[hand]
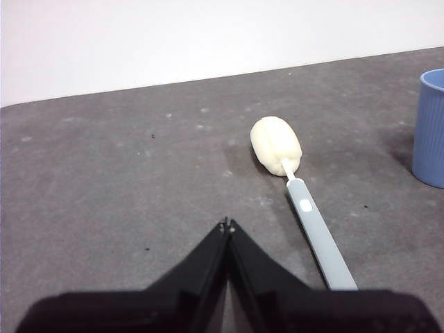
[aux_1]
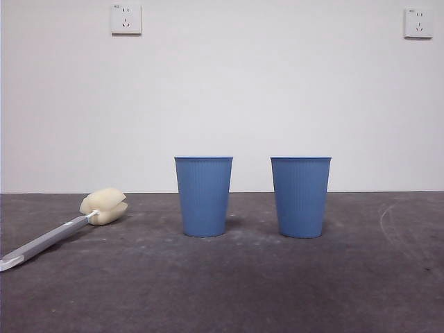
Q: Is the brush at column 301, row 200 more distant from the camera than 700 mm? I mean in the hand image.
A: no
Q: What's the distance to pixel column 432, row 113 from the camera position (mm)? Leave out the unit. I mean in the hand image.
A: 304
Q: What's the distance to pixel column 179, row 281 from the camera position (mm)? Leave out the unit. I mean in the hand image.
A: 83
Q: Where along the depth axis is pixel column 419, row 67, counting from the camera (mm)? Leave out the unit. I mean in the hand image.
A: 686
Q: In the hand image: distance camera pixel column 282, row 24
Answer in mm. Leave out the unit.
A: 699
